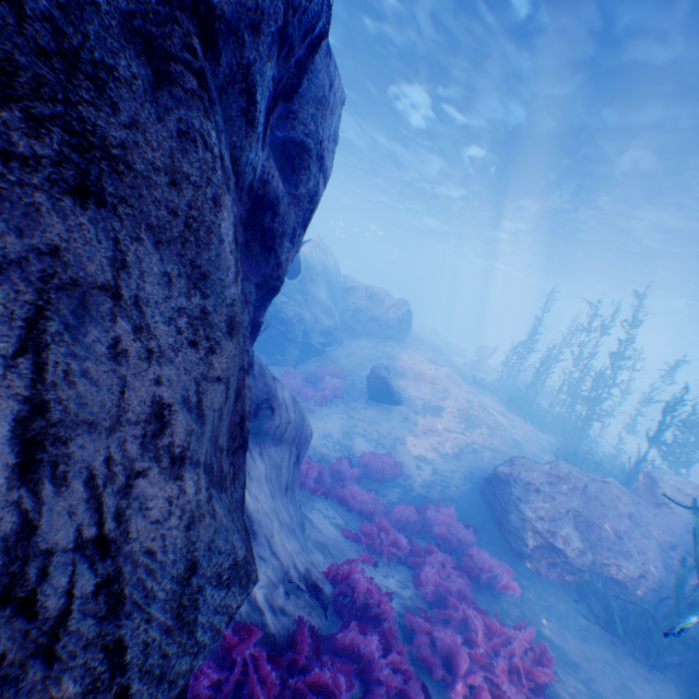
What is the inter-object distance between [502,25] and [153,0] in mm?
14474

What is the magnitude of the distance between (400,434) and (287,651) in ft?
35.5

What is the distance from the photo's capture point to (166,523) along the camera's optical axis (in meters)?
1.41

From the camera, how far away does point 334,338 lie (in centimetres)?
2002

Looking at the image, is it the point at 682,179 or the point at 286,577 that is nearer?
the point at 286,577

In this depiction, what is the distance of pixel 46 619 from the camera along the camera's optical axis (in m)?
1.04

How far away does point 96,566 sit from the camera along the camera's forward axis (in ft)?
3.85

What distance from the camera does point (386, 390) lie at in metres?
15.5

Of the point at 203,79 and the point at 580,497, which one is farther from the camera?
the point at 580,497

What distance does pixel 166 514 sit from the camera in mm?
1419

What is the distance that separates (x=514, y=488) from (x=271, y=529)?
793 centimetres

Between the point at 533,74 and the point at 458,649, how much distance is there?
16989mm

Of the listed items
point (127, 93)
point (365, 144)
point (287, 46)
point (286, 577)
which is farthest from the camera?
point (365, 144)

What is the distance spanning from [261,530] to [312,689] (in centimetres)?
171

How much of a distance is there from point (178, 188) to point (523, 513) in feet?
35.8

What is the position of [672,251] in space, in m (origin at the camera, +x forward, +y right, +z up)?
(22.36, 20.65, 6.25)

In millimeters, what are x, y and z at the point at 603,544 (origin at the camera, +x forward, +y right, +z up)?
(9172, 6664, -5116)

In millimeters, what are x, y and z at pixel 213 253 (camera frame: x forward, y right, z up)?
(1800, -700, 492)

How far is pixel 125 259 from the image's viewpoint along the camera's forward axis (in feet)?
4.55

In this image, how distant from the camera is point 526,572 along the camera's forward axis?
882cm

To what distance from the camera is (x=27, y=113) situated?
1.10 m

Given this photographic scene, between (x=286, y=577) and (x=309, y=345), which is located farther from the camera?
(x=309, y=345)

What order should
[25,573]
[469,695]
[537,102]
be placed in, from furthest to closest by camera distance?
[537,102] → [469,695] → [25,573]
